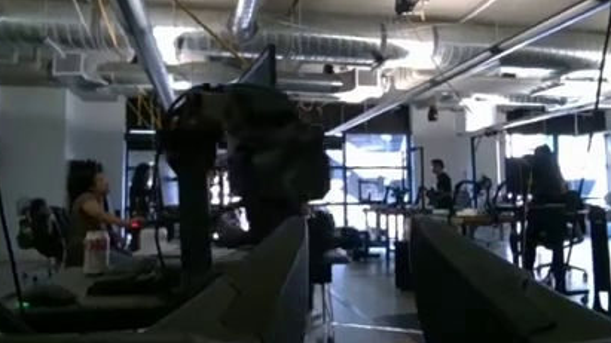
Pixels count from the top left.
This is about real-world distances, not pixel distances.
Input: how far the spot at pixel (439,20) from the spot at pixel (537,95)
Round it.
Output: 6 feet.
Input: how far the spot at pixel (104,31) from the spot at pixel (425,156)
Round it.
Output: 12 feet.
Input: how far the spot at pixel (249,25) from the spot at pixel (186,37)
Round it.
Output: 2 feet.
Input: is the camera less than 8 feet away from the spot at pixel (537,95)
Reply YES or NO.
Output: NO.
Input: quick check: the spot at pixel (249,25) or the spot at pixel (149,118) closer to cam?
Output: The spot at pixel (249,25).
